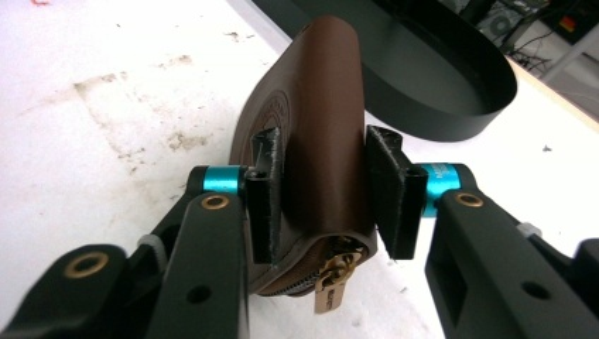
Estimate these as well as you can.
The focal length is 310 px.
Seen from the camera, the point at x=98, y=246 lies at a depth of six centimetres.
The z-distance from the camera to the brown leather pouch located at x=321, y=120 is ten centimetres.
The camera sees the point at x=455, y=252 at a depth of seven centimetres.
